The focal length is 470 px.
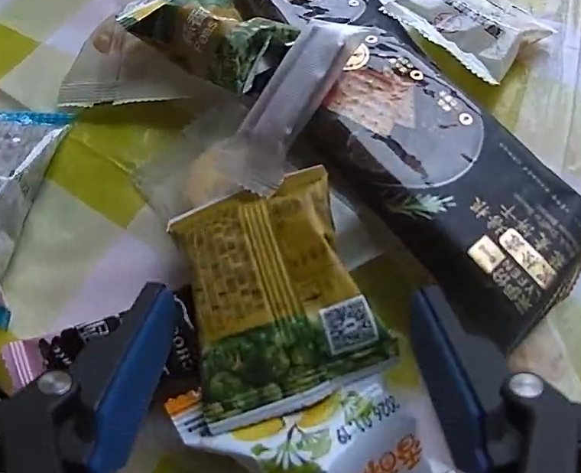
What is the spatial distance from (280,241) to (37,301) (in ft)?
0.308

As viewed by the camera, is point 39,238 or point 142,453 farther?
point 39,238

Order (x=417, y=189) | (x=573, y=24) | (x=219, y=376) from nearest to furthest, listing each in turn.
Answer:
1. (x=219, y=376)
2. (x=417, y=189)
3. (x=573, y=24)

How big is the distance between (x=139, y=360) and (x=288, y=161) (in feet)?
0.247

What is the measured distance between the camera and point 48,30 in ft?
0.685

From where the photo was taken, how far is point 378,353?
4.51 inches

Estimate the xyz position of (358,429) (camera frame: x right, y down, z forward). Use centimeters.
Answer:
(1.7, 4.8, 10.9)

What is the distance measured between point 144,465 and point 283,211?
8.9cm

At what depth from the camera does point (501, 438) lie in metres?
0.072

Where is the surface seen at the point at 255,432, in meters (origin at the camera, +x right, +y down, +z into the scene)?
(-0.008, 0.048, 0.109)

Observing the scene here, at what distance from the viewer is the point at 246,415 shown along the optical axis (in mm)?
111

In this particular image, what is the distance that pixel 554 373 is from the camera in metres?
0.126

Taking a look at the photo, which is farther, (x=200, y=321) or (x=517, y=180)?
(x=517, y=180)

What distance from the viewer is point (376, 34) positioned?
168 mm

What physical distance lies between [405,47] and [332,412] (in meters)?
0.134

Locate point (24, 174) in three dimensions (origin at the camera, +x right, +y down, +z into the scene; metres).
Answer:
(-0.098, -0.020, 0.152)

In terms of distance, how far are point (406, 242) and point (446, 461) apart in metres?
0.071

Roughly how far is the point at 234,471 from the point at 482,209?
108 mm

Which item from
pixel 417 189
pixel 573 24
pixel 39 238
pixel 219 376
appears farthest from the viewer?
pixel 573 24

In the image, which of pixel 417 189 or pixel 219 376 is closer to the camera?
pixel 219 376

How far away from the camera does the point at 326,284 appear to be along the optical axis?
118 mm

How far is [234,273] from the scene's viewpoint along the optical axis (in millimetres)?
122

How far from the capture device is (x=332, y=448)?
10.5cm
